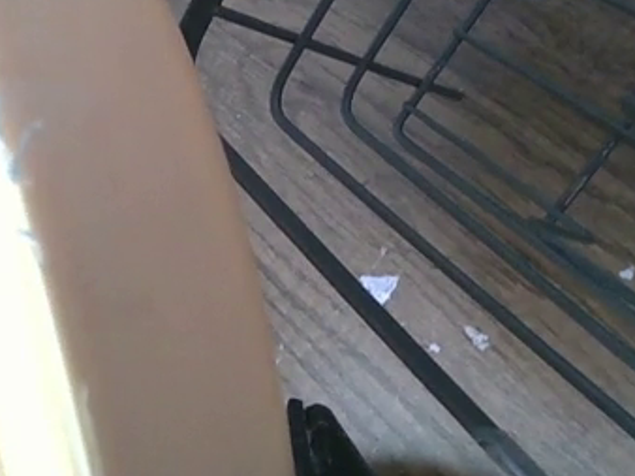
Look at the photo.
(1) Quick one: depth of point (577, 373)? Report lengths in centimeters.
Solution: around 24.7 cm
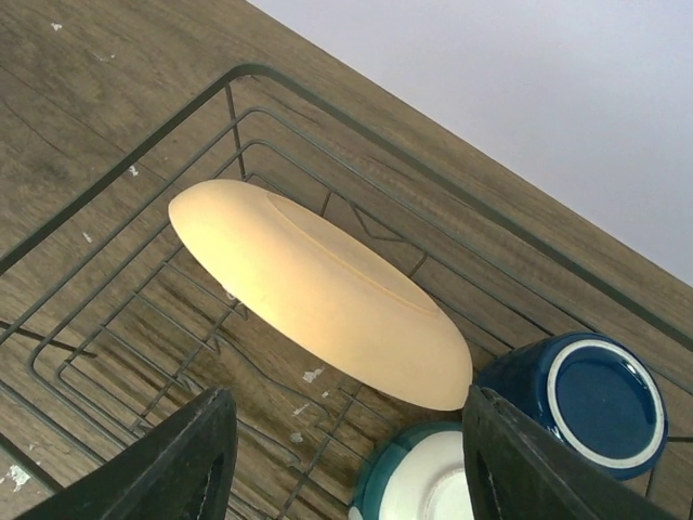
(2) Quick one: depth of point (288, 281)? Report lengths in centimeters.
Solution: around 16.4 cm
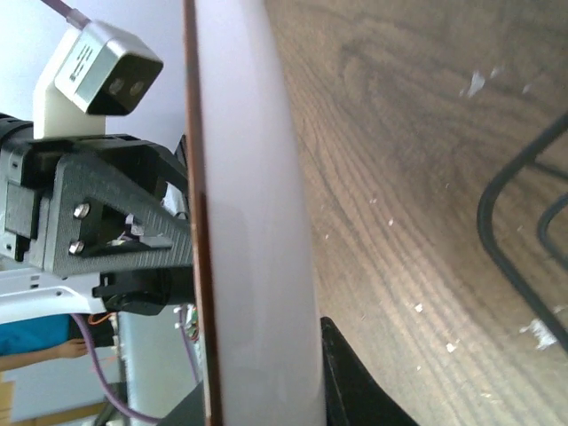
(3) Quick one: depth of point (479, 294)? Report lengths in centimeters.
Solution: around 22.2 cm
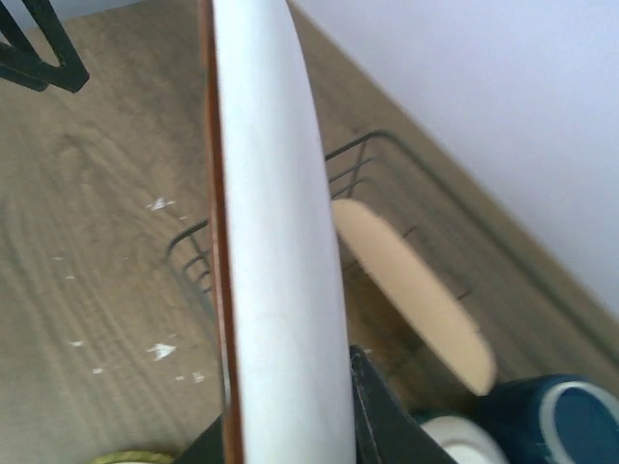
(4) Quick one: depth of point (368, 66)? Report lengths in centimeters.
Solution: around 58.0 cm
